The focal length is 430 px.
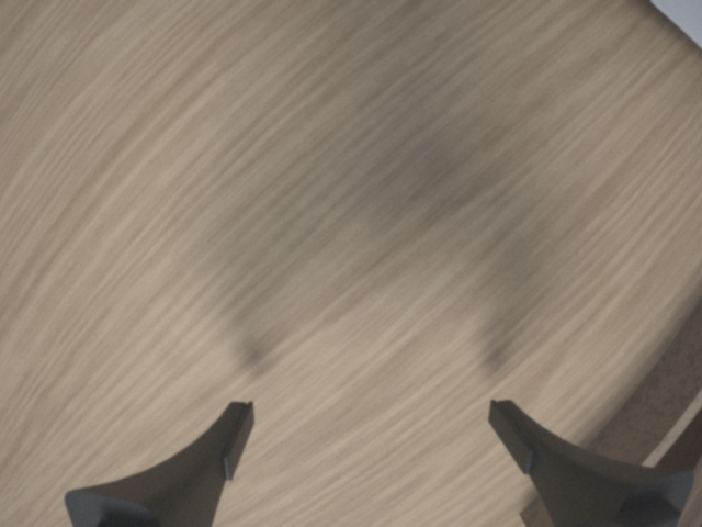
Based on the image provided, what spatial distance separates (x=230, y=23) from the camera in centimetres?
12.2

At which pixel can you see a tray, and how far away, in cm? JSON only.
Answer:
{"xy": [690, 384], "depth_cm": 11.4}

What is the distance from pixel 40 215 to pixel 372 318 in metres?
0.127

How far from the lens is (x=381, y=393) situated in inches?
5.40

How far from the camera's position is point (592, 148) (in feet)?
0.418

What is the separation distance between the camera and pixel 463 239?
0.131 m

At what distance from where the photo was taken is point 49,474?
0.143 meters

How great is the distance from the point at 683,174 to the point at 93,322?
22.8 cm

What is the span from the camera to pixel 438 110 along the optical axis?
0.414ft

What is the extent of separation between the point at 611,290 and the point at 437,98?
0.090 metres

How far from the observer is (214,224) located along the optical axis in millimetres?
130

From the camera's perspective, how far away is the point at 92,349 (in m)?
0.136

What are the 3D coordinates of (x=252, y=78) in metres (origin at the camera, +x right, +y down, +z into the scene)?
(-0.031, -0.059, 0.125)

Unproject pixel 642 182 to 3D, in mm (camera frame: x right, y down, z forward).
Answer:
(105, -29, 129)

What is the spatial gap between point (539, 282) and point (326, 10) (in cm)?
11.3
